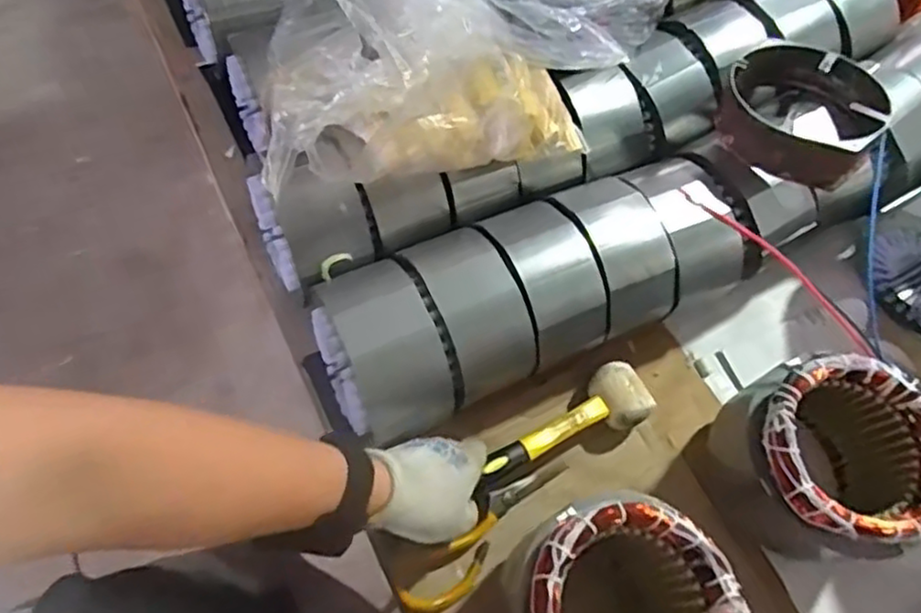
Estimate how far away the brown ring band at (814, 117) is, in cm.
67.3
